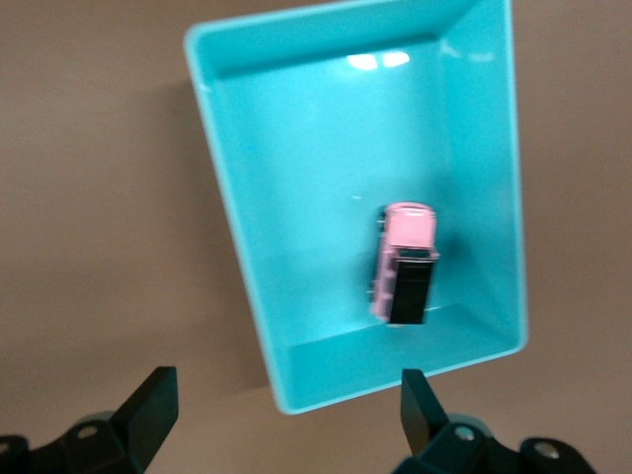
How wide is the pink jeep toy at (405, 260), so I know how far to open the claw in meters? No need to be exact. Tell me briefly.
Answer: For the pink jeep toy at (405, 260), the width is 0.06 metres.
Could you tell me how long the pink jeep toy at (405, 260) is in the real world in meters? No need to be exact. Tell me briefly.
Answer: The actual length of the pink jeep toy at (405, 260) is close to 0.13 metres.
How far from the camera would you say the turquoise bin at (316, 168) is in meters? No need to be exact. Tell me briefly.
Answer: From the lens, the turquoise bin at (316, 168) is about 0.39 metres away.
